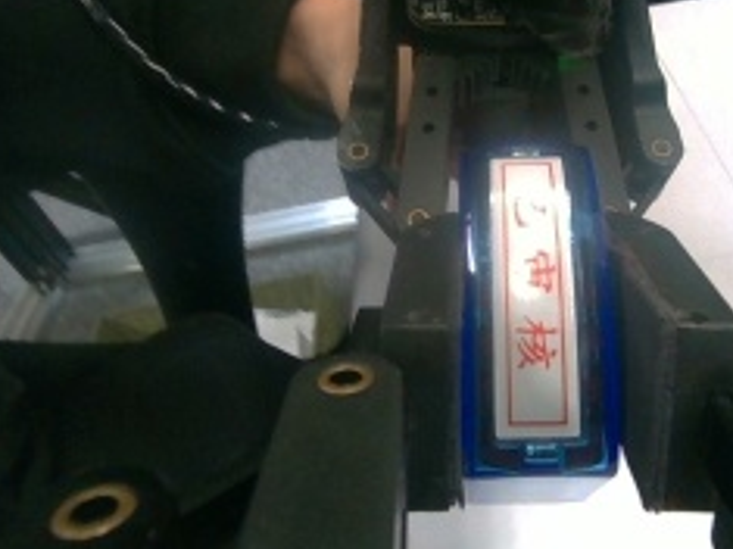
Operator: What is the Euclidean distance between the surface at (88,98) and the surface at (559,251)? Reply in plain English.
Robot: Straight line: 263 mm.
Operator: What is the Euclidean distance between the surface at (63,254) and the surface at (609,60)? Reply in plain English.
Robot: Straight line: 1538 mm.
Operator: What is the Euclidean distance between the surface at (634,463) and the surface at (113,447)? Reply in plain English.
Robot: Straight line: 287 mm.
Operator: distance camera the surface at (559,251)
Reply in plain English.
Robot: The depth is 88 mm.
Operator: I'd like to know how much farther the surface at (113,447) is than the surface at (609,60) from where the camera is. Reply in plain English.
Robot: I'd say 166 mm.
Operator: What distance separates the surface at (88,98) from the camera? Reply in plain English.
Robot: It's roughly 299 mm from the lens.
Operator: farther from camera: the surface at (634,463) or the surface at (63,254)? Reply in plain English.
Robot: The surface at (63,254) is farther.
